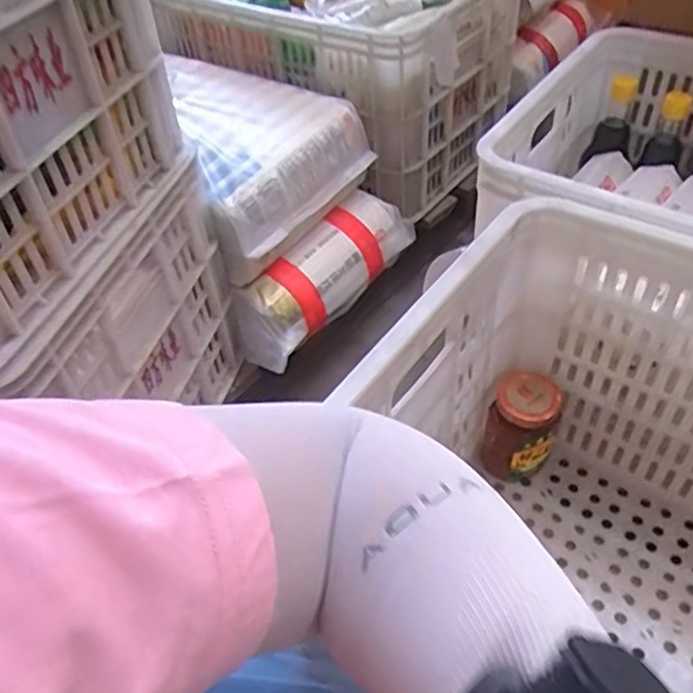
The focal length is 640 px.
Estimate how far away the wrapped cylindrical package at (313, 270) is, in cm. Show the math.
Opposite edges: (243, 356), (396, 207)
Actual size ≈ 28.0 cm
Apparent size = √((396 − 243)² + (356 − 207)²) = 214 px
Distance from the camera = focal length × actual size / apparent size = 640 × 28.0 / 214 = 83.7 cm
